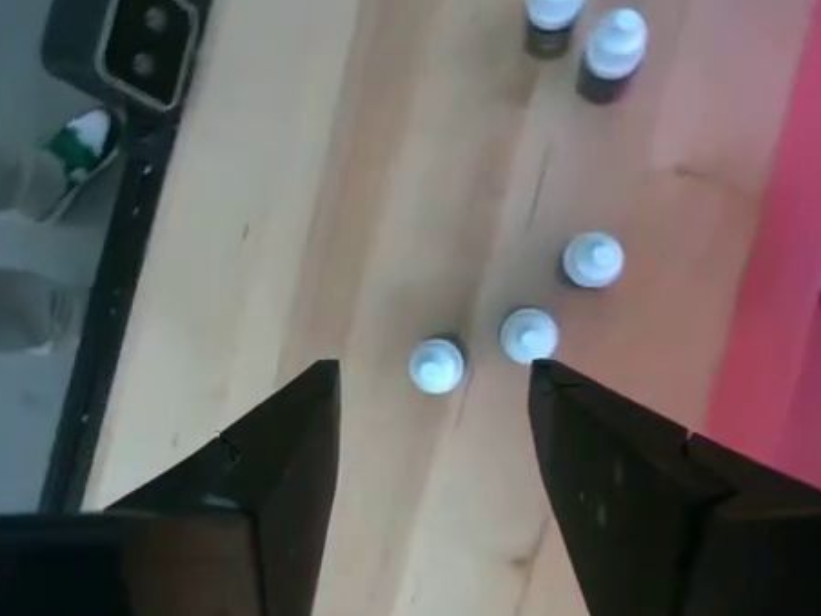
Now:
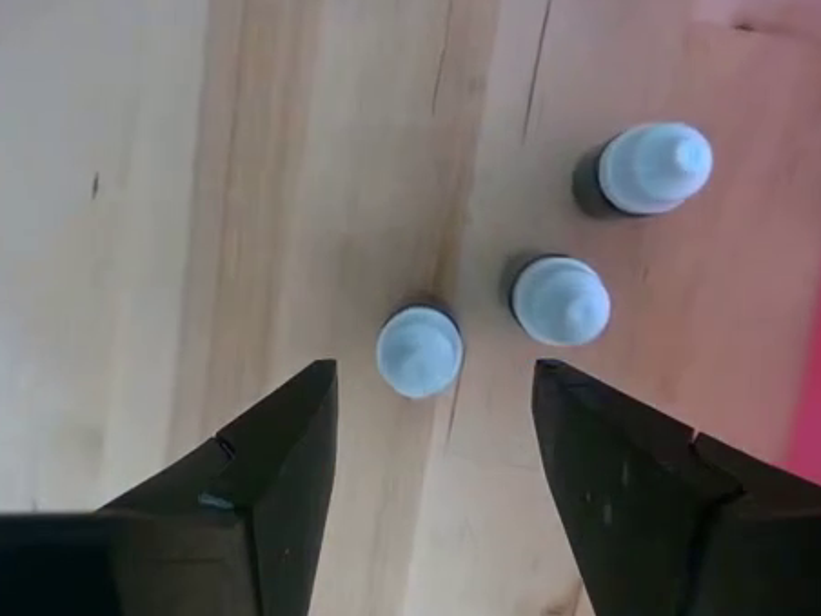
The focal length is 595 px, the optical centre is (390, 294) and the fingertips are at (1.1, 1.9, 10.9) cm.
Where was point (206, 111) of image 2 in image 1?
[321, 191]
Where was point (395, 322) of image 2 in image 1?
[423, 344]
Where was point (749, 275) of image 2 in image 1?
[668, 338]
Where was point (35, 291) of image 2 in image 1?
[197, 296]
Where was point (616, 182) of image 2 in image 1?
[572, 264]
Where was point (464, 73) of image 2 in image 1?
[493, 185]
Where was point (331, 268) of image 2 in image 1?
[389, 303]
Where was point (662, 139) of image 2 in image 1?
[598, 239]
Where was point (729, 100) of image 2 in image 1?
[667, 219]
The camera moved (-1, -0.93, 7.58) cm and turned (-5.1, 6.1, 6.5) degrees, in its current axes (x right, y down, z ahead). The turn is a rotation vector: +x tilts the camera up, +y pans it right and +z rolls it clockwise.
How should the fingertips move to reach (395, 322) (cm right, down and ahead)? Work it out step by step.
In image 1: (423, 344)
Lens distortion: small
Corrected for the turn = (423, 344) rotated by (5.1, -6.1, -6.5) degrees = (362, 291)
Disparity in x = 362 - 395 = -33 px
Pixels from centre = 362 - 390 = -28 px
Depth = (focal length * move right - pixels from centre * move ahead) / disparity = (595 * (-1) - (-28) * 7.58) / (-33) = (-595 - (-212.24)) / (-33) = -382.76 / (-33) = 11.6 cm
Right of the camera = (x - centre x) * depth / focal length = (395 - 390) * 11.6 / 595 = 0.1 cm
Down from the camera = (y - centre y) * depth / focal length = (322 - 294) * 11.6 / 595 = 0.5 cm
Offset = (right, down, depth) - fingertips = (0.1, 0.5, 11.6) - (1.1, 1.9, 10.9) = (-1.0, -1.4, 0.7) cm
Would closing now pinch that exact spot? maybe
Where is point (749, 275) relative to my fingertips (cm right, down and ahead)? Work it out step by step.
In image 1: (668, 338)
Lens distortion: small
Corrected for the turn = (668, 338) rotated by (5.1, -6.1, -6.5) degrees = (594, 257)
Disparity in x = 594 - 749 = -155 px
Pixels from centre = 594 - 390 = 204 px
Depth = (focal length * move right - pixels from centre * move ahead) / disparity = (595 * (-1) - 204 * 7.58) / (-155) = (-595 - 1546.32) / (-155) = -2141.32 / (-155) = 13.8 cm
Right of the camera = (x - centre x) * depth / focal length = (749 - 390) * 13.8 / 595 = 8.3 cm
Down from the camera = (y - centre y) * depth / focal length = (275 - 294) * 13.8 / 595 = -0.4 cm
Offset = (right, down, depth) - fingertips = (8.3, -0.4, 13.8) - (1.1, 1.9, 10.9) = (7.2, -2.3, 2.9) cm
Would closing now pinch that exact spot? no
